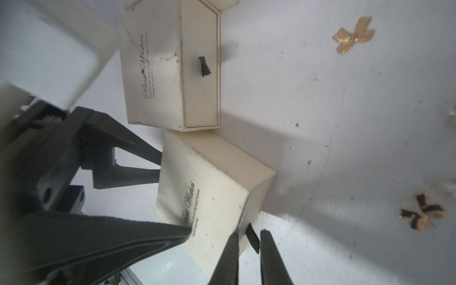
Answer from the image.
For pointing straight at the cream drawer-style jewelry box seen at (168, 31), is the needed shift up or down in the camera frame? In the picture, up.
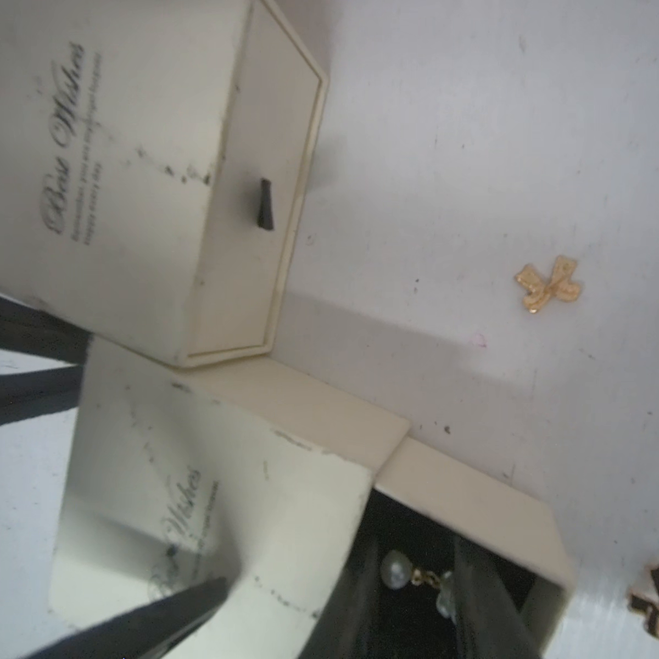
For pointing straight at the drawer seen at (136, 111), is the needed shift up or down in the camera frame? In the picture, up.
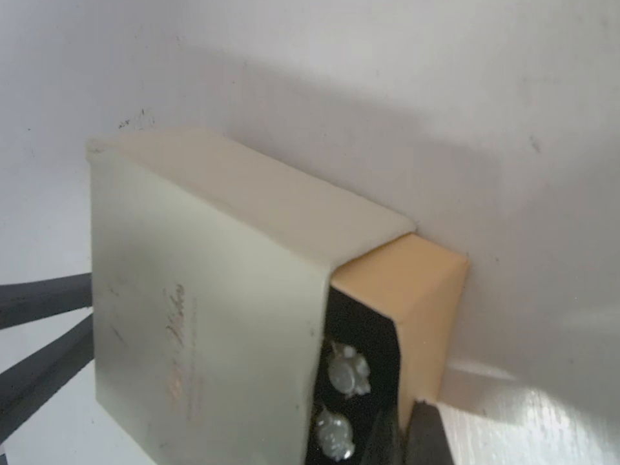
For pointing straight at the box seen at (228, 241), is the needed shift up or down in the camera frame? In the picture, up.
